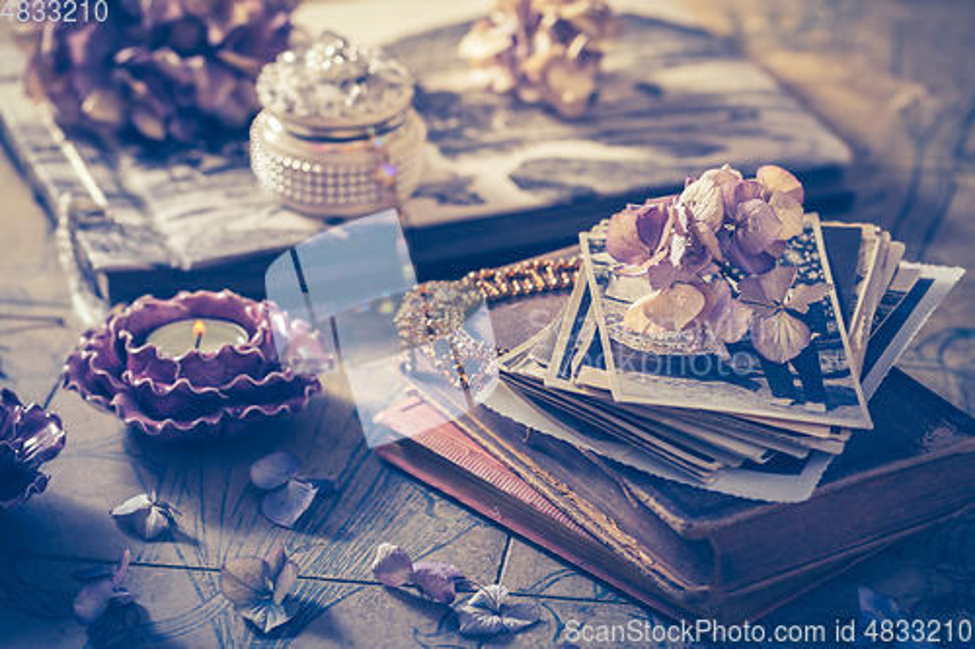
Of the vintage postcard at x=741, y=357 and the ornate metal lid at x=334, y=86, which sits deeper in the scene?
the ornate metal lid
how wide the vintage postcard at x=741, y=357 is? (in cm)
approximately 8.9 cm
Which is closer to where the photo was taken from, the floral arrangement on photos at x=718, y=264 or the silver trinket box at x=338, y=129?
the floral arrangement on photos
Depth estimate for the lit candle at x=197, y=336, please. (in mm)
approximately 504 mm
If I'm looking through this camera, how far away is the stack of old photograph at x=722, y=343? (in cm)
approximately 45.5 cm
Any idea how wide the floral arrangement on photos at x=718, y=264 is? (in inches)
approximately 3.0 in
